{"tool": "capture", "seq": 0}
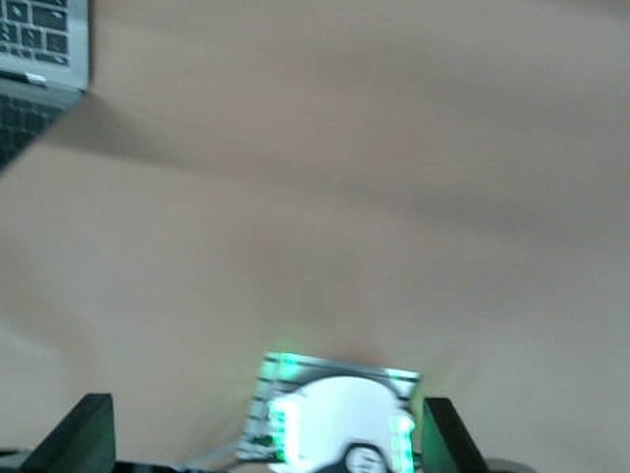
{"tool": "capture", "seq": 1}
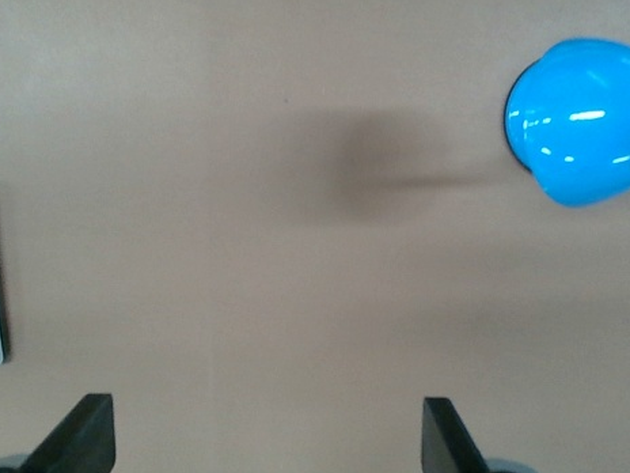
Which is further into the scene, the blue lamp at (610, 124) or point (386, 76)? Point (386, 76).
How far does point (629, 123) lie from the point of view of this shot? 31.5 centimetres.
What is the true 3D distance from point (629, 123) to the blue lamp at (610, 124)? 1.1 centimetres.
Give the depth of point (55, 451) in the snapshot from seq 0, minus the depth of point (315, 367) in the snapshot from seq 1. -50.9 centimetres.
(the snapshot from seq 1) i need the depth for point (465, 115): 57.8 centimetres.
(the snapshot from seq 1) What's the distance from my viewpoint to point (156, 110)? 55.8 centimetres.
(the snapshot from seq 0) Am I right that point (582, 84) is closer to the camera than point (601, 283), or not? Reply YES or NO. YES.
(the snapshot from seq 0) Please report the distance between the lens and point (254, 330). 61.5 centimetres.
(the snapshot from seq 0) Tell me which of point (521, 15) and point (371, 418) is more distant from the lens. Point (371, 418).
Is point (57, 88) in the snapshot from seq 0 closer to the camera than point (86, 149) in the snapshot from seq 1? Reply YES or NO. YES.
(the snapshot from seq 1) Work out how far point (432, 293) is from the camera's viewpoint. 61.7 centimetres.
